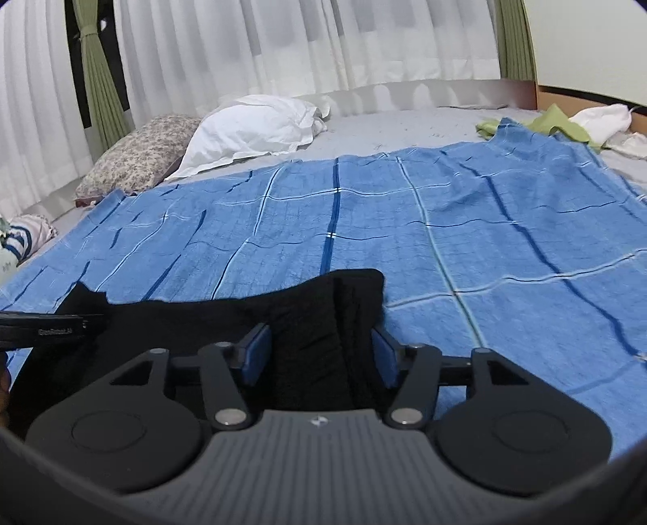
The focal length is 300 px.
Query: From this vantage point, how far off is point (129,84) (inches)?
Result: 48.8in or so.
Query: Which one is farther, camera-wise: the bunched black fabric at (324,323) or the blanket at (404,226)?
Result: The blanket, by depth.
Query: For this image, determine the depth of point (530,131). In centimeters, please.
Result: It's 42.4cm away.
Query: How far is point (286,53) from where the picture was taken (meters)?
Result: Looks like 1.172m.
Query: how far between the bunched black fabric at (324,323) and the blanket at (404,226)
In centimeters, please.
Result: That's roughly 18.1cm.
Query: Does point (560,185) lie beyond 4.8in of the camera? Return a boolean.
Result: True
